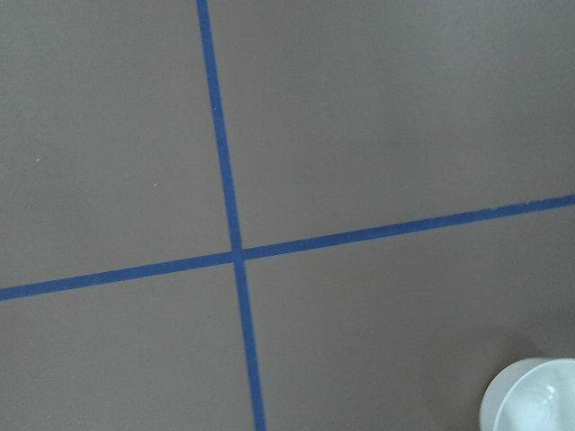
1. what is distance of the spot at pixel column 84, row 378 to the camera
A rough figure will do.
In this image, the depth of the spot at pixel column 84, row 378 is roughly 36 centimetres.
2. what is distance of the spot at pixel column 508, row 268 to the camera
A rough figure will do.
In this image, the depth of the spot at pixel column 508, row 268 is roughly 38 centimetres.
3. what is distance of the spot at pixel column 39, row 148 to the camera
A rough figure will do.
In this image, the depth of the spot at pixel column 39, row 148 is roughly 36 centimetres.
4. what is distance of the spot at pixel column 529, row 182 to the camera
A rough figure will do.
In this image, the depth of the spot at pixel column 529, row 182 is roughly 38 centimetres.
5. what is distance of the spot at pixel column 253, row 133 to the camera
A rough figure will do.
In this image, the depth of the spot at pixel column 253, row 133 is roughly 37 centimetres.
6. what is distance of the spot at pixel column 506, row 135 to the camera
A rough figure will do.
In this image, the depth of the spot at pixel column 506, row 135 is roughly 38 centimetres.
